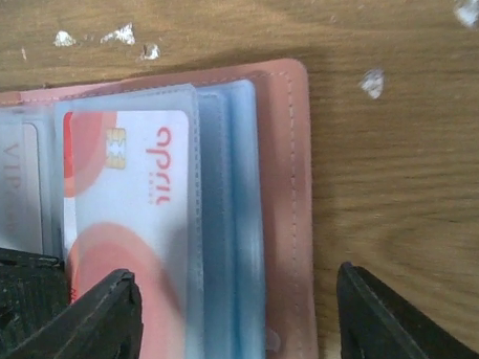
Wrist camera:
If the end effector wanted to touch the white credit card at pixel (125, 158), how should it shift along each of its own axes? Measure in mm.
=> Move 30 mm to the left, 22 mm up and 26 mm forward.
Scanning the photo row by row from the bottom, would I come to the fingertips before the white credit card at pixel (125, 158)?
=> Yes.
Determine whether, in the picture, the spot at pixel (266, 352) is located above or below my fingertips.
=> In the picture, the spot at pixel (266, 352) is below the fingertips.
